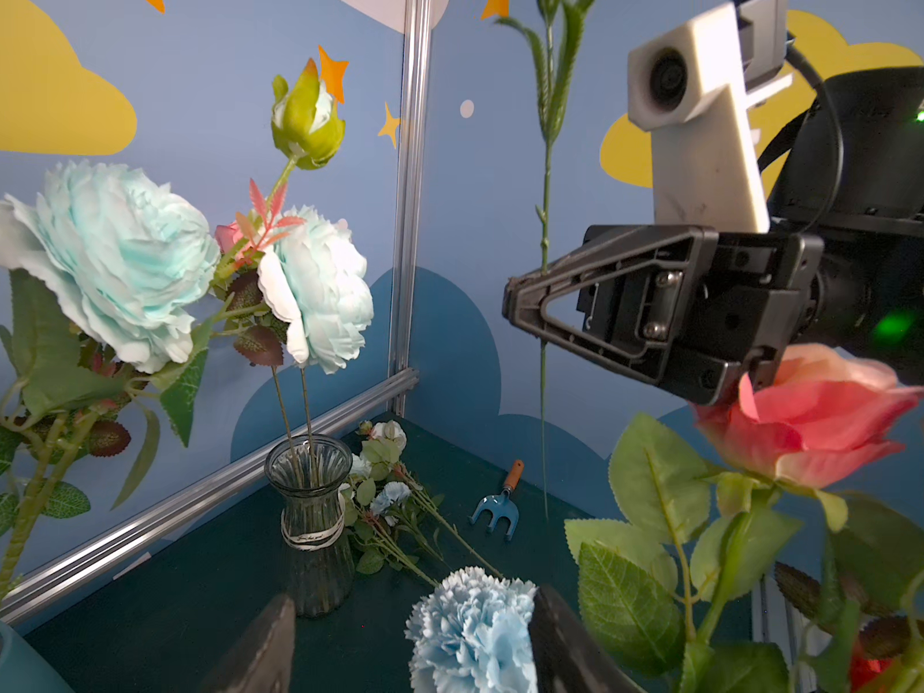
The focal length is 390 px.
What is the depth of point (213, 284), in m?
0.167
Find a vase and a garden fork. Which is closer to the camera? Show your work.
Vase: at (306, 465), depth ~ 44.5 cm
Garden fork: at (502, 509), depth ~ 66.0 cm
Depths: 44.5 < 66.0
Closer to the camera: vase
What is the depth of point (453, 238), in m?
0.699
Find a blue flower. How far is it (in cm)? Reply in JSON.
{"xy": [114, 241], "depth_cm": 12.6}
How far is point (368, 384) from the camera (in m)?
0.808
